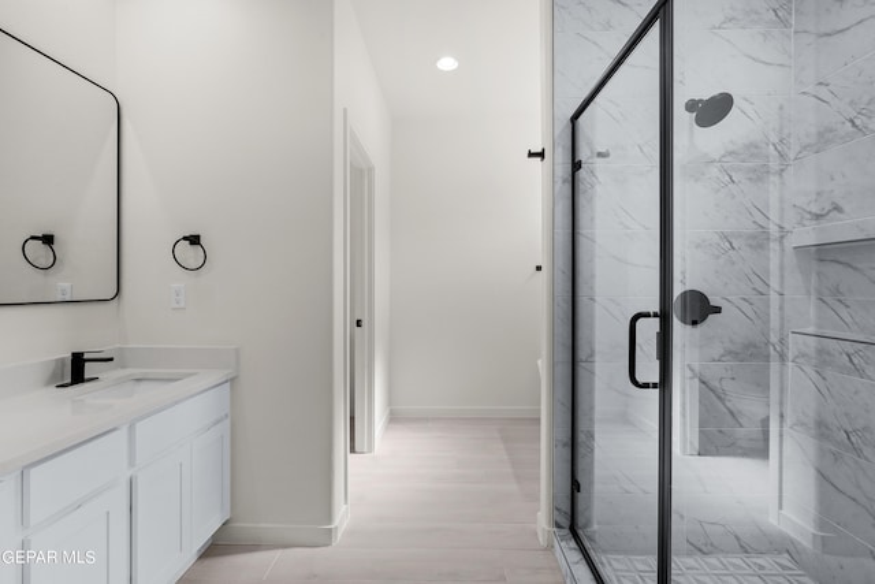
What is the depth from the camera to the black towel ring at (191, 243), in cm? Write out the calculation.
Edge pixels: (190, 233), (190, 271)
Actual size across the line of sight: about 17.1 cm
Size in pixels = 271 - 233 = 38 px
Focal length: about 540 px
Distance = focal length * actual size / size in pixels = 540 * 17.1 / 38 = 243.0 cm
